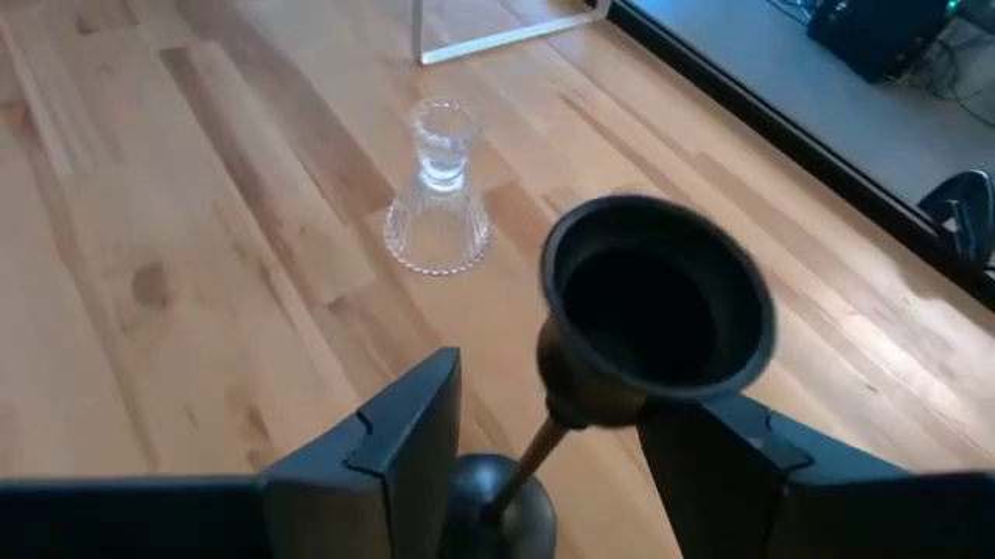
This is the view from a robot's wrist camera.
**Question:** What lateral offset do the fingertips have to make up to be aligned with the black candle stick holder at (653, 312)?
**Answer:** right 15 mm

